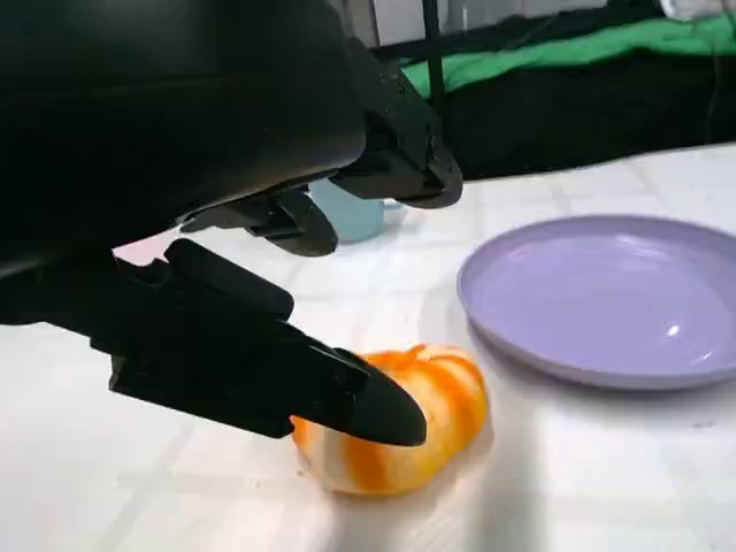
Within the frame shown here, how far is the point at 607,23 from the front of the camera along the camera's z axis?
1.058m

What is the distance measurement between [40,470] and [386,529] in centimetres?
22.6

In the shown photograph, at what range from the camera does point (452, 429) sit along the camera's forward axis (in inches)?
8.57

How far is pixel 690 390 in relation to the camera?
241 mm

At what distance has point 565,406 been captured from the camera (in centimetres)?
24.8

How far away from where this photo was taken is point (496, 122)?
2.753 ft

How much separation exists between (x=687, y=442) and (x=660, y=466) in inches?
0.83

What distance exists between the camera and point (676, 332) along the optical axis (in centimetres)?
27.6

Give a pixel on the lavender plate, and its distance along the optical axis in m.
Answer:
(610, 300), 0.318 m

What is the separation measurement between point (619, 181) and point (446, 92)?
0.452 metres

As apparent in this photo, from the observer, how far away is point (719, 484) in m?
0.195

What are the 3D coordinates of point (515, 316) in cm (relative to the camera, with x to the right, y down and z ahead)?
(10.0, 2.8, 32.1)

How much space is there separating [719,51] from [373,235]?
66.5 centimetres

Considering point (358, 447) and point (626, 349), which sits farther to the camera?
point (626, 349)

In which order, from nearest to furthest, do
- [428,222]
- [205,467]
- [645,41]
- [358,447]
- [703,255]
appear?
[358,447] < [205,467] < [703,255] < [428,222] < [645,41]

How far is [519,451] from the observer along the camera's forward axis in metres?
0.230

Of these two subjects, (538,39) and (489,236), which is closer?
(489,236)

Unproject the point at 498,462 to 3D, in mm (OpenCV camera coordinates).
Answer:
(62, 93, 226)
